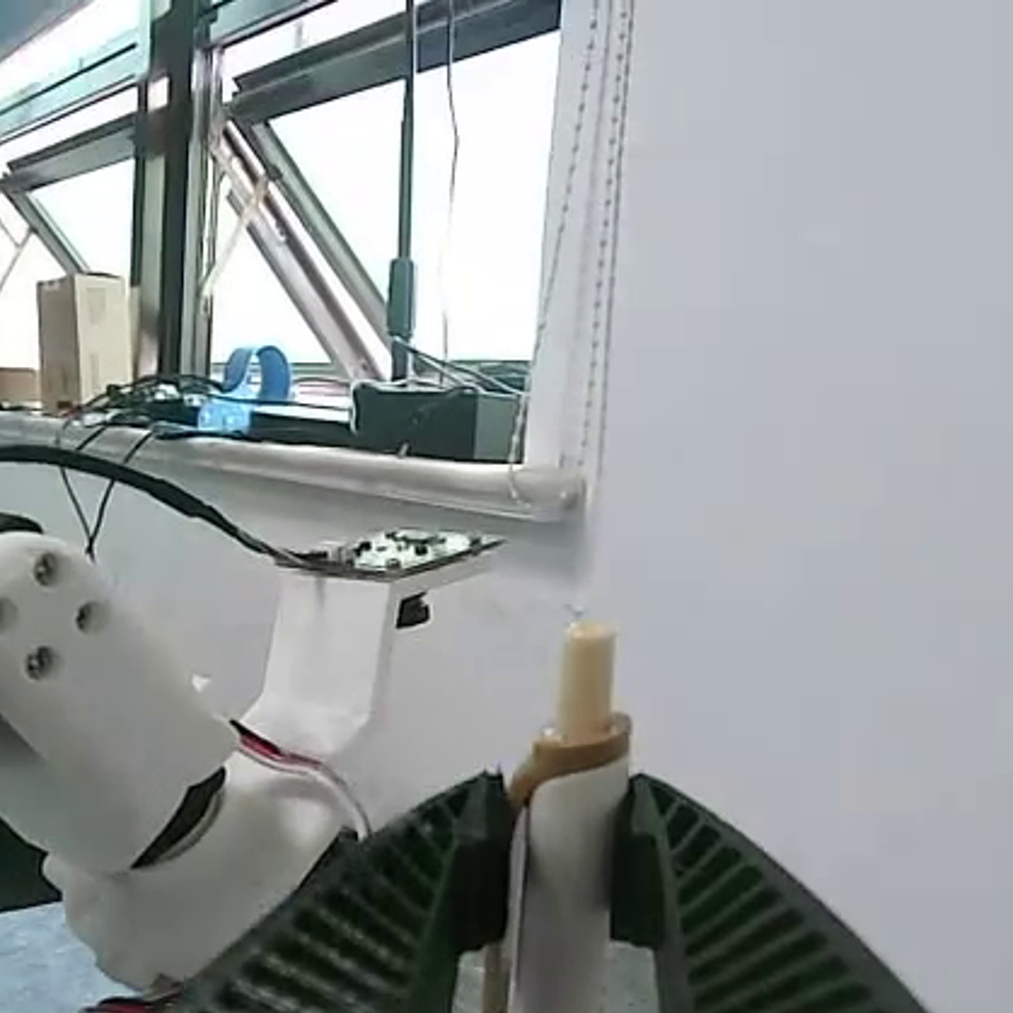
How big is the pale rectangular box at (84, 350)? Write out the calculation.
Real size ≈ 15.4 cm
Opposite edges: (83, 274), (86, 402)
Size in the image = √((86 - 83)² + (402 - 274)²) = 128 px
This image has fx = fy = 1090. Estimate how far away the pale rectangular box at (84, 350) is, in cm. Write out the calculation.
Depth = focal length · real size / size in the image = 1090 · 15.4 / 128 = 131.1 cm
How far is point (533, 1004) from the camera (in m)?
0.13
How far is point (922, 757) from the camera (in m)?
0.54
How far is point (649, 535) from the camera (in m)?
0.66
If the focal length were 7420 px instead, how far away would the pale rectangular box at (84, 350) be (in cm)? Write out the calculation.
Depth = focal length · real size / size in the image = 7420 · 15.4 / 128 = 892.7 cm
